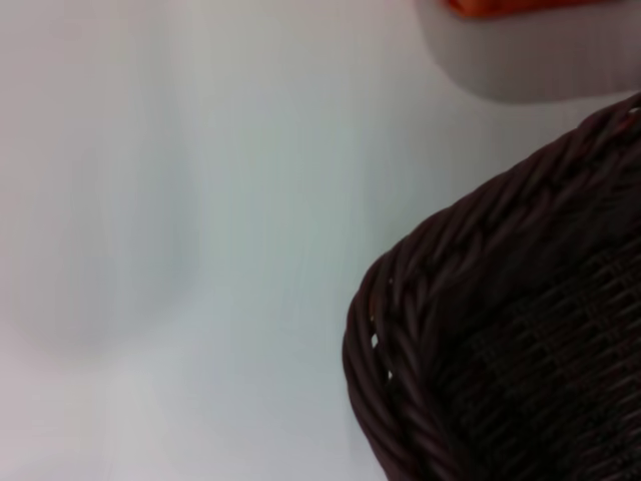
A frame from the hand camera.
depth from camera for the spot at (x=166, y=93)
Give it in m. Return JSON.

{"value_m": 0.255}

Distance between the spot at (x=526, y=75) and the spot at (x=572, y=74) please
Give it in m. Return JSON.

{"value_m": 0.020}

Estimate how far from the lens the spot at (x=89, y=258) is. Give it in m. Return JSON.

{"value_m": 0.238}

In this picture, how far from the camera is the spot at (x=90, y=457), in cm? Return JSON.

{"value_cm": 22.2}

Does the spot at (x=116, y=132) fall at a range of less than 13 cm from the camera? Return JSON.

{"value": false}

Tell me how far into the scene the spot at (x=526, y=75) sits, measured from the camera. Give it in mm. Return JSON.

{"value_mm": 265}

